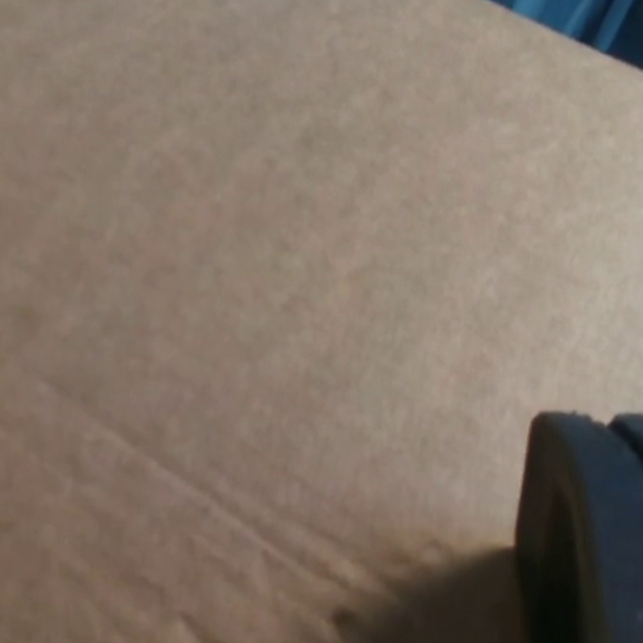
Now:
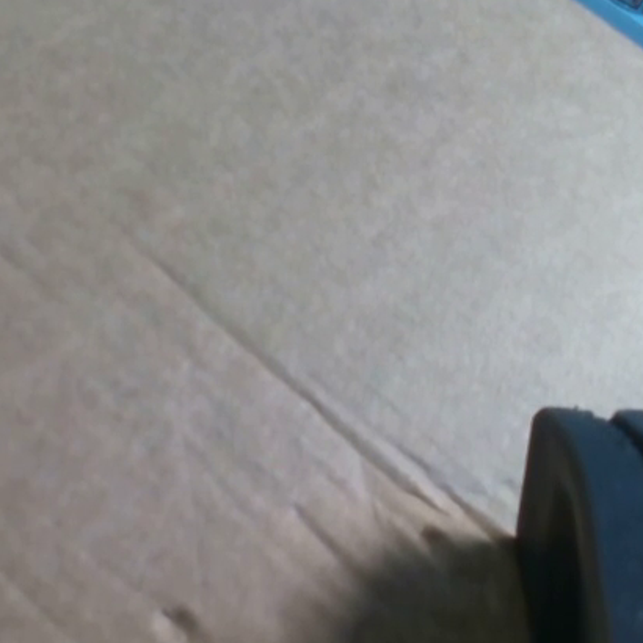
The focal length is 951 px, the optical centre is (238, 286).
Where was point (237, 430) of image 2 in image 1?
[124, 542]
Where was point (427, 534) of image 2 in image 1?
[335, 617]
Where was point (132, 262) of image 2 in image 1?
[16, 384]
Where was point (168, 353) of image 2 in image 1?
[51, 473]
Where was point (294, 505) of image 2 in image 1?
[182, 616]
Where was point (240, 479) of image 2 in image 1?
[126, 594]
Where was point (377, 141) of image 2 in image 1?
[289, 202]
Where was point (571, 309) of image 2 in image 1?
[512, 338]
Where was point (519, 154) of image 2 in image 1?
[452, 181]
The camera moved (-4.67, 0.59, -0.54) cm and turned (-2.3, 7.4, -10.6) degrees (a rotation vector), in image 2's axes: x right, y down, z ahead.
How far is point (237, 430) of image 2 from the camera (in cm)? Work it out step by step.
Same point in image 1: (124, 542)
Lens distortion: small
Without the rotation = (124, 542) rotated by (2.3, -7.4, 10.6) degrees = (-44, 471)
Disparity in x = -44 - 237 = -281 px
Pixels from centre = -44 - 238 = -282 px
Depth = (focal length * move right - pixels from centre * move ahead) / disparity = (951 * (-4.67) - (-282) * (-0.54)) / (-281) = (-4441.17 - 152.28) / (-281) = -4593.45 / (-281) = 16.3 cm
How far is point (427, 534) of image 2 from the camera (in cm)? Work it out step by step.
Same point in image 1: (335, 617)
Lens distortion: small
Without the rotation = (335, 617) rotated by (2.3, -7.4, 10.6) degrees = (154, 575)
Disparity in x = 154 - 427 = -273 px
Pixels from centre = 154 - 238 = -84 px
Depth = (focal length * move right - pixels from centre * move ahead) / disparity = (951 * (-4.67) - (-84) * (-0.54)) / (-273) = (-4441.17 - 45.36) / (-273) = -4486.53 / (-273) = 16.4 cm
